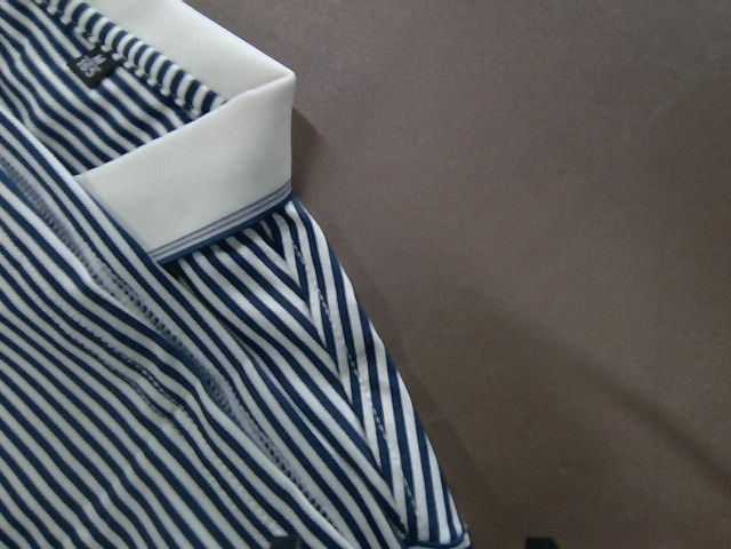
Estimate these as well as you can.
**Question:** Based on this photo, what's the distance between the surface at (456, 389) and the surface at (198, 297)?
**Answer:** 8.8 cm.

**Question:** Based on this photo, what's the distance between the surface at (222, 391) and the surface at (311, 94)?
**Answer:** 10.6 cm.

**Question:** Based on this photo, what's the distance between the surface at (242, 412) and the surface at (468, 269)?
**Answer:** 8.5 cm.

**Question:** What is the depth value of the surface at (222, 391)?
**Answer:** 17.1 cm.

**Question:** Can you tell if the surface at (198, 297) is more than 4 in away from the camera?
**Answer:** Yes.

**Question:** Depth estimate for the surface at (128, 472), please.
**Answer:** 17.1 cm.

